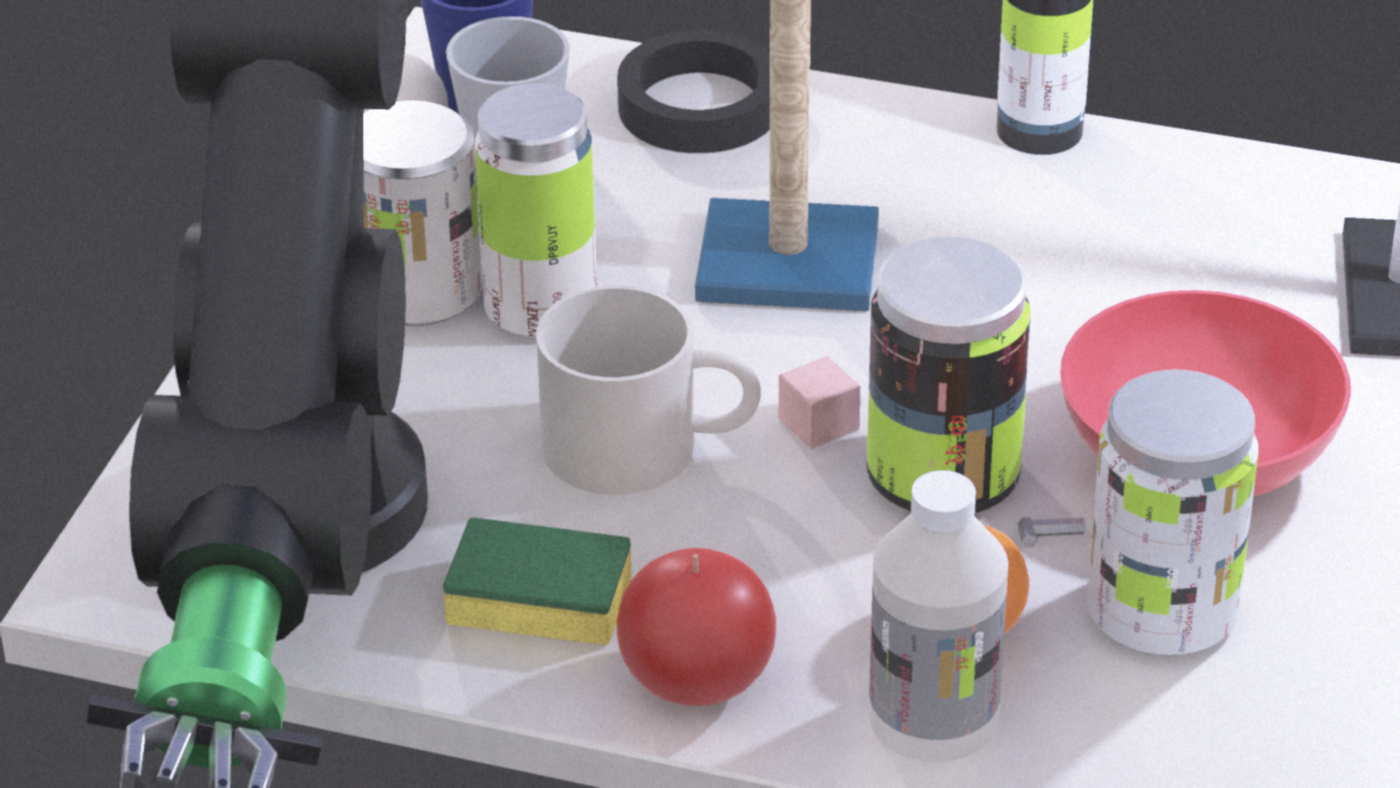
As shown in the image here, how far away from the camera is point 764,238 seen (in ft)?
6.777

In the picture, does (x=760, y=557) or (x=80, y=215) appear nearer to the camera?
(x=760, y=557)

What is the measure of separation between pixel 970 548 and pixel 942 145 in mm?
528

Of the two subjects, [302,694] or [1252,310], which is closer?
[302,694]

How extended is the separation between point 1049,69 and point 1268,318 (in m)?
0.249

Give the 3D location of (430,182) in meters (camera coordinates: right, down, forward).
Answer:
(-0.149, -0.117, 1.964)

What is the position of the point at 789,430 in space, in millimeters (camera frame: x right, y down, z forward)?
(49, 20, 1952)

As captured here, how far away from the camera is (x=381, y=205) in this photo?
197.3 cm

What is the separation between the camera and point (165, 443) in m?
1.725

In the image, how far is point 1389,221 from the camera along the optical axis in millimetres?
2074

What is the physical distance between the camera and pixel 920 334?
181.8cm

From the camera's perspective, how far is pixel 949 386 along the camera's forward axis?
1.829 metres

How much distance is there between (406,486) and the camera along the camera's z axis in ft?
6.112

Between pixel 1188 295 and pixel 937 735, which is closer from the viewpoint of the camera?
pixel 937 735

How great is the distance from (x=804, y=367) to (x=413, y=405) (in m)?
0.219

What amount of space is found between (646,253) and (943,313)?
311mm

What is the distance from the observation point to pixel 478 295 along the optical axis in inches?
80.37

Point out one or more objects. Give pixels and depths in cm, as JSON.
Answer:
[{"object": "cube", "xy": [819, 402], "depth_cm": 192.0}, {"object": "mug", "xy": [629, 412], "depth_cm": 187.5}]
